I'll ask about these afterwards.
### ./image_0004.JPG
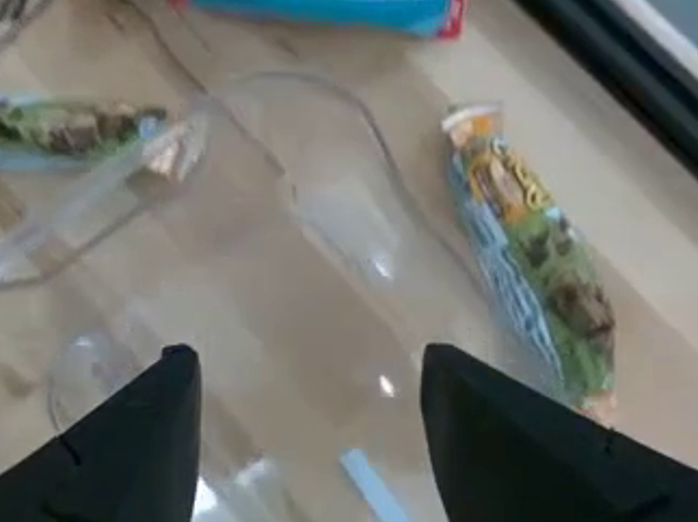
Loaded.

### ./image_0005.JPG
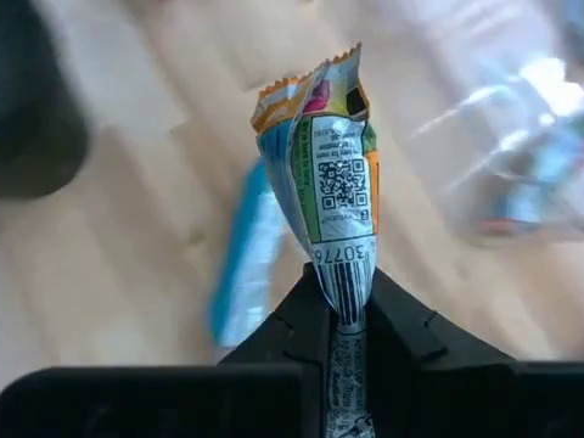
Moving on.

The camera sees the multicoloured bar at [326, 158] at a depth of 84 millimetres.
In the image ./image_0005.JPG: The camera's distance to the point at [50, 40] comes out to 274 millimetres.
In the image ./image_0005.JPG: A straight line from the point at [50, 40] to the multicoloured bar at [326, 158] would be 277 millimetres long.
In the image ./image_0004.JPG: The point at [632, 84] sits 313 millimetres from the camera.
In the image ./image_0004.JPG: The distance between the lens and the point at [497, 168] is 287 millimetres.
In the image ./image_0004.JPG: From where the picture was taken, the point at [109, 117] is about 285 millimetres away.
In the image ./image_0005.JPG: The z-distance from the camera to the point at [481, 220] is 269 millimetres.
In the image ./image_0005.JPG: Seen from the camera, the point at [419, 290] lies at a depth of 256 millimetres.
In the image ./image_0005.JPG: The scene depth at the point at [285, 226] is 258 millimetres.
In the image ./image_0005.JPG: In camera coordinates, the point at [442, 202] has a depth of 270 millimetres.
